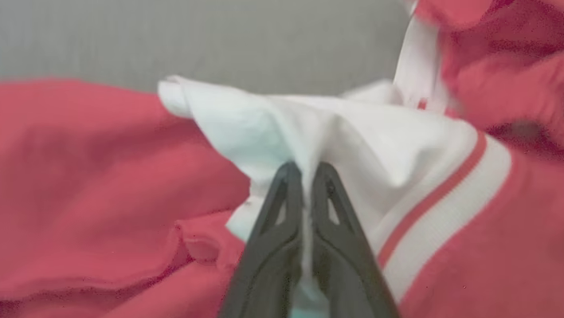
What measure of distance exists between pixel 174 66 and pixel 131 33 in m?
0.053

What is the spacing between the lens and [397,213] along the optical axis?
12.0 centimetres

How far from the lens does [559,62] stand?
0.486 ft

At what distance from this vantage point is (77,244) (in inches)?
5.81

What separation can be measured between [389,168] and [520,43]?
106 mm

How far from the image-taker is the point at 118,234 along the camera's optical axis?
0.148 meters

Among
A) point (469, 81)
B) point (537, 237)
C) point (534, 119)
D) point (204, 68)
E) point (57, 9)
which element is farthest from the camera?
point (57, 9)

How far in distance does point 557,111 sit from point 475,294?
3.14 inches

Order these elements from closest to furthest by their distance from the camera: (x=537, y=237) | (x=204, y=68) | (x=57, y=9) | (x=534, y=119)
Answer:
(x=537, y=237)
(x=534, y=119)
(x=204, y=68)
(x=57, y=9)

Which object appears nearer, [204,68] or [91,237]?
[91,237]

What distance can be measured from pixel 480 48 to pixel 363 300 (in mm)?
155

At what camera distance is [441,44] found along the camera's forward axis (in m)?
0.184

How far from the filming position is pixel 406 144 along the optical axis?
0.122 meters

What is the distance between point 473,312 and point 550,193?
49 mm

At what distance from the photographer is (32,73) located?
246 mm

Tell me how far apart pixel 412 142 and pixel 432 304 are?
0.050 m

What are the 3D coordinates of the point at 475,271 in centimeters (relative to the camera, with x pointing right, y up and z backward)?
(6.0, -3.5, -11.6)

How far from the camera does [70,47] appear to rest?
26.0cm

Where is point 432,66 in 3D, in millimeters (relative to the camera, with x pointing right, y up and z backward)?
(74, 45, -184)

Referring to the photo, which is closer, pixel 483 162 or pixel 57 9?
pixel 483 162

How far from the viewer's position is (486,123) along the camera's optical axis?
6.11 inches

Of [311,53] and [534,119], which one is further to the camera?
[311,53]

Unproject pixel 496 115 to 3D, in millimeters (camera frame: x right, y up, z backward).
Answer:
(88, 18, -153)
